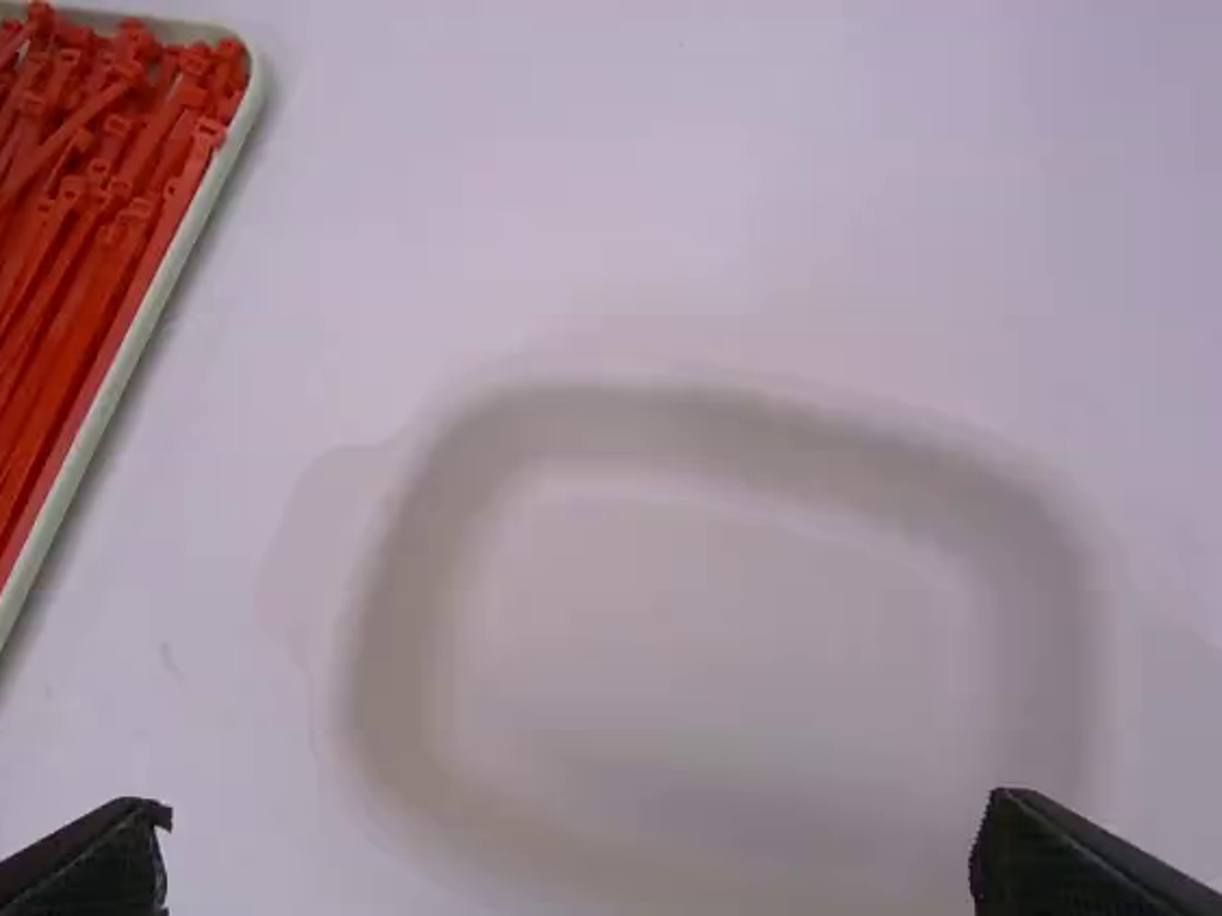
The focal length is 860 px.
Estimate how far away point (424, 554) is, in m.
0.248
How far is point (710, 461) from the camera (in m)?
0.255
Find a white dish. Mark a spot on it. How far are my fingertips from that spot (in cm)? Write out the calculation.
Where the fingertips would meet: pixel (575, 843), depth ≈ 9.5 cm
White dish: pixel (713, 641), depth ≈ 24.7 cm
Ahead = object depth − fingertip depth = 24.7 − 9.5 = 15.2 cm
Right of the fingertips ≈ 4.1 cm
Down from the fingertips ≈ -0.3 cm
Total distance = √(ahead² + right² + down²) = √(15.2² + 4.1² + (-0.3)²) = 15.7 cm
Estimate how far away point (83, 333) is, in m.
0.298
